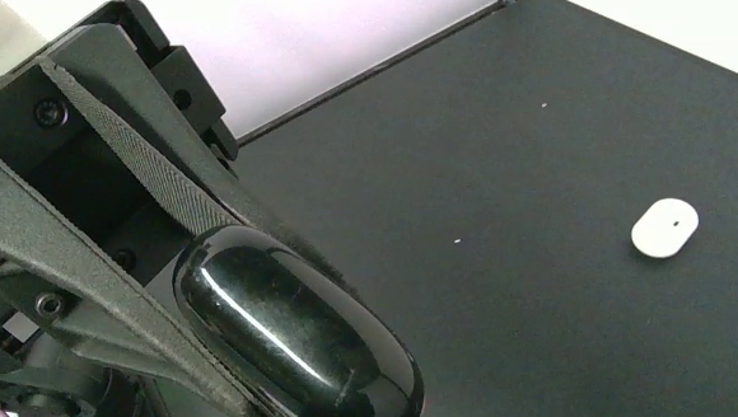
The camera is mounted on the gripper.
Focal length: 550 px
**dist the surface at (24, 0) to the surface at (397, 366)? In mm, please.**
Around 578 millimeters

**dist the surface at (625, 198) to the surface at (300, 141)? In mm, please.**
Around 359 millimeters

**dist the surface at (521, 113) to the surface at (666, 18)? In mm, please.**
Around 246 millimeters

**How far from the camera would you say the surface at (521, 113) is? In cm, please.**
Around 66.3 centimeters

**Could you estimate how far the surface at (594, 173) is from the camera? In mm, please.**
Around 593 millimeters

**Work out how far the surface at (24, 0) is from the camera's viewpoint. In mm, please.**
Around 500 millimeters

